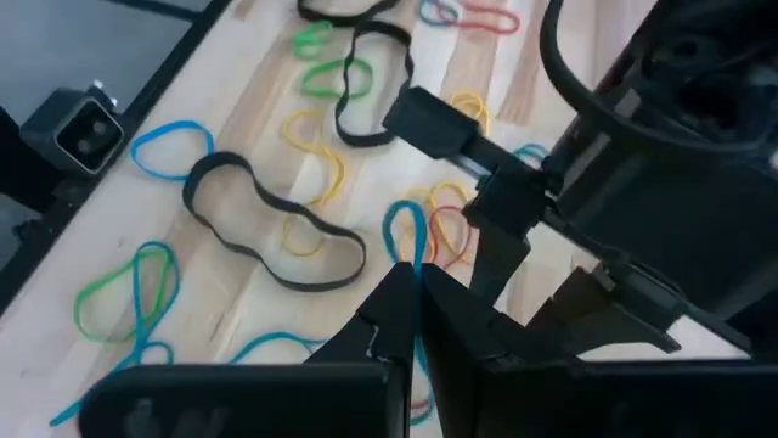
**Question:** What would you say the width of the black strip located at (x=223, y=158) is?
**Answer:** approx. 0.050 m

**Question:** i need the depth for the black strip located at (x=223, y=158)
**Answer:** approx. 0.313 m

